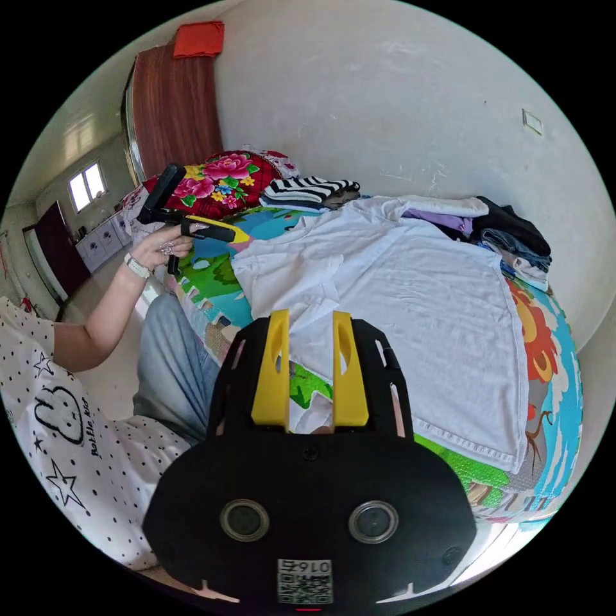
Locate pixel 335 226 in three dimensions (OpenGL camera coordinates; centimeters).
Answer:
(8.6, 29.4, -57.0)

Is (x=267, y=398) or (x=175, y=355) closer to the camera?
(x=267, y=398)

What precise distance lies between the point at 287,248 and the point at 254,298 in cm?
21.3

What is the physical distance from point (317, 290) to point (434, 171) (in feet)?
3.034

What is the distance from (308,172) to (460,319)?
1.227 meters

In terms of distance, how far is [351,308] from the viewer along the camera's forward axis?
313 millimetres

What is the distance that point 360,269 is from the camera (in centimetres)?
39.2

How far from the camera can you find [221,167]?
0.763 m

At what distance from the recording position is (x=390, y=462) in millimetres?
40

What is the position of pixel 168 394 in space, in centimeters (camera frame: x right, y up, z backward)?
(-36.4, -20.8, -35.0)

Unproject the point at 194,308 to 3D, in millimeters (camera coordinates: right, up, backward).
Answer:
(-277, 11, -381)

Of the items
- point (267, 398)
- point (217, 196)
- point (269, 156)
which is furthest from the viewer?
point (269, 156)

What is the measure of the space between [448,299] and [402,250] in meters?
0.202

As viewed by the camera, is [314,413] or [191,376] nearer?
[314,413]

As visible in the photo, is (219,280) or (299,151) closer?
(219,280)

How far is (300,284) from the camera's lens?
36.2cm

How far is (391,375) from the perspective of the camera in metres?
0.074

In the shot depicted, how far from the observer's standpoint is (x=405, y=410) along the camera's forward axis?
0.199 feet

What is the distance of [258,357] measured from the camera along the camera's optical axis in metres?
0.081

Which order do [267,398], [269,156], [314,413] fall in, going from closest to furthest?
[267,398] < [314,413] < [269,156]

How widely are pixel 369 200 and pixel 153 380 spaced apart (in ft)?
3.143

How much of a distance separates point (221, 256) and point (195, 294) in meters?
0.160

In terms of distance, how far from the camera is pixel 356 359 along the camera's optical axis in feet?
0.266
